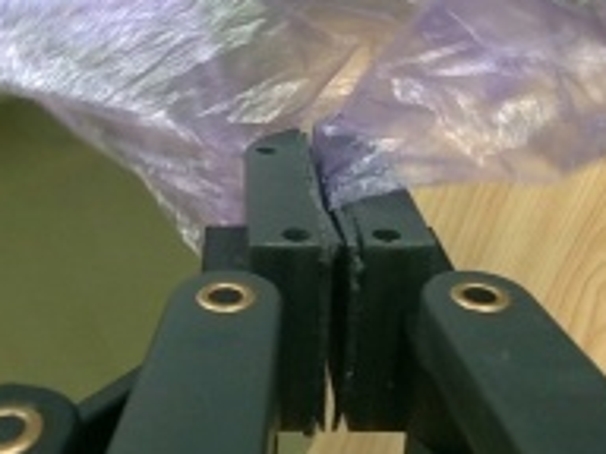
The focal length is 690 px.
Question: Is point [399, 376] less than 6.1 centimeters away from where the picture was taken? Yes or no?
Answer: no

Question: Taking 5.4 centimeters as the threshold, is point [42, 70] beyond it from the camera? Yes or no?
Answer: yes

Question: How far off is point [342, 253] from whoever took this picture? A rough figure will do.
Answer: approximately 9 centimeters

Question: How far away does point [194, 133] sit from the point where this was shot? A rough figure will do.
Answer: approximately 11 centimeters

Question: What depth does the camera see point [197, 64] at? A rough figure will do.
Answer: approximately 11 centimeters

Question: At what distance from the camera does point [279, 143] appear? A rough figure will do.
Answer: approximately 11 centimeters

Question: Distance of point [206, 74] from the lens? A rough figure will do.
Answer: approximately 11 centimeters

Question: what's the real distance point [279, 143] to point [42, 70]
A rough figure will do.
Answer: approximately 4 centimeters

